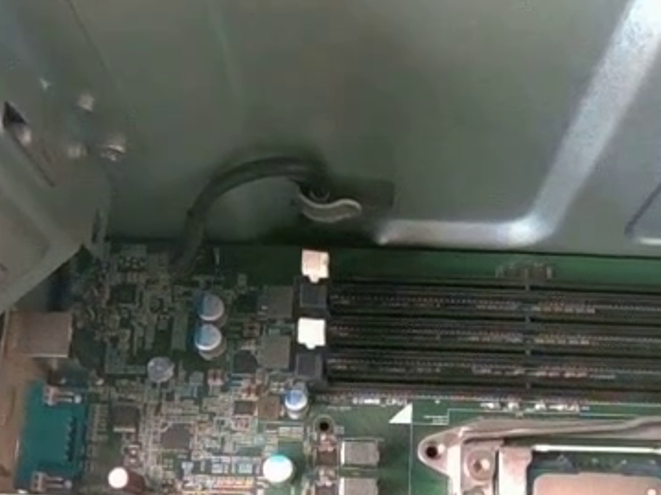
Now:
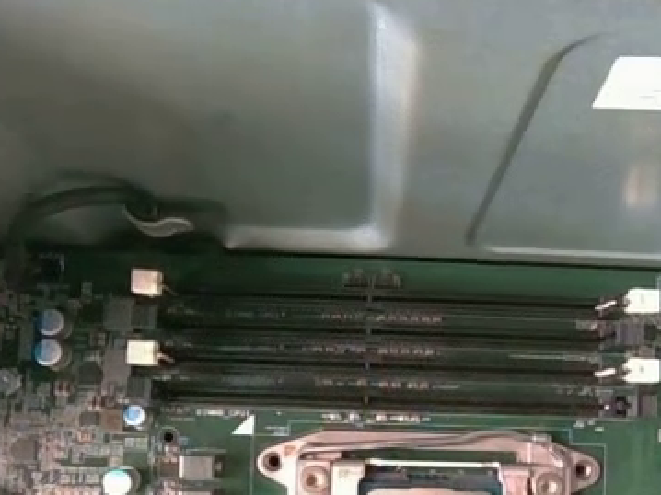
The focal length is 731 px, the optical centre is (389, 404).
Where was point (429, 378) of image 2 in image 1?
[587, 367]
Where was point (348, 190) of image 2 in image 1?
[527, 169]
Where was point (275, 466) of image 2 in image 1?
[433, 456]
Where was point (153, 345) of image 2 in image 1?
[323, 324]
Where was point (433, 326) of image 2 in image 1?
[589, 315]
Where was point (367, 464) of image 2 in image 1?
[533, 450]
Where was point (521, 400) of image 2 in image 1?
out of view
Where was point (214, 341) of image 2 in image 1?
[371, 330]
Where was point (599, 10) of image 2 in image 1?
out of view
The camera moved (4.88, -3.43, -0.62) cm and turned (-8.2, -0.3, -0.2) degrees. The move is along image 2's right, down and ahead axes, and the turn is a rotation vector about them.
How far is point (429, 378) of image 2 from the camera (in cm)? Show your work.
Same point in image 1: (587, 367)
Lens distortion: small
With the camera's turn undone = (587, 367) rotated by (8.2, 0.3, 0.2) degrees = (595, 261)
Parallax in x = 595 − 429 = 166 px
Pixels from centre = 595 − 389 = 206 px
Depth = (focal length × move right − pixels from centre × move ahead) / parallax = (731 × 4.88 − 206 × (-0.62)) / 166 = (3567.28 − (-127.72)) / 166 = 3695 / 166 = 22.3 cm
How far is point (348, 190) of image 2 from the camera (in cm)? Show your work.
Same point in image 1: (527, 169)
Lens distortion: small
With the camera's turn undone = (527, 169) rotated by (8.2, 0.3, 0.2) degrees = (540, 47)
Parallax in x = 540 − 348 = 192 px
Pixels from centre = 540 − 389 = 151 px
Depth = (focal length × move right − pixels from centre × move ahead) / parallax = (731 × 4.88 − 151 × (-0.62)) / 192 = (3567.28 − (-93.62)) / 192 = 3660.9 / 192 = 19.1 cm
